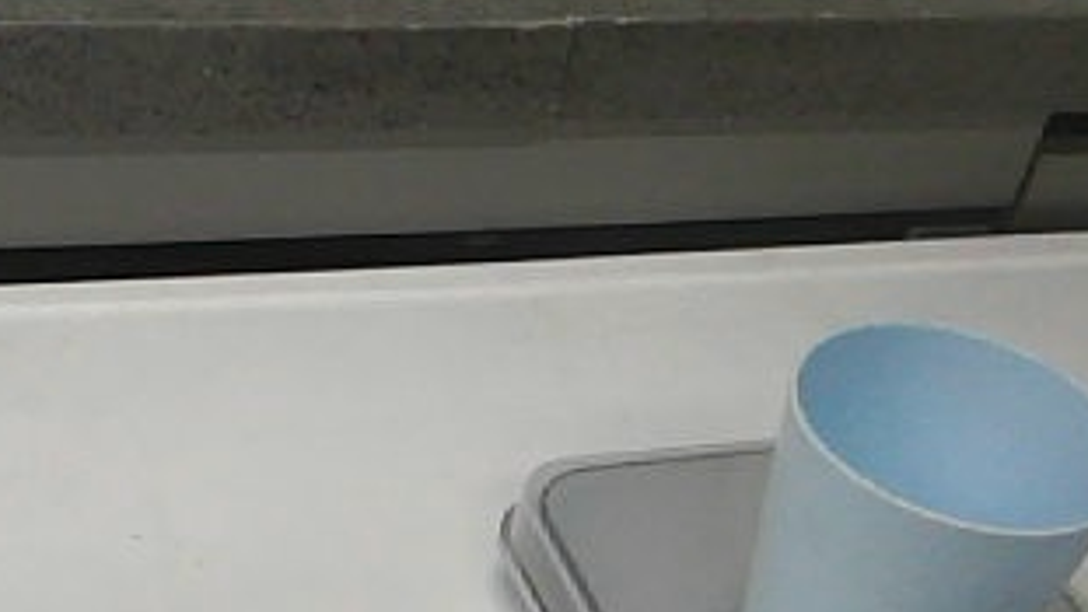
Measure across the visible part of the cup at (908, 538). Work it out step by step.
Physical size ~ 6.4 cm
Edge pixels: (771, 470), (1044, 606)
Size in pixels = sqrt((1044 - 771)**2 + (606 - 470)**2) = 305 px
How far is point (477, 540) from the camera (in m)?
0.519
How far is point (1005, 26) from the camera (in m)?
0.624
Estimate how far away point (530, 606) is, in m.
0.476
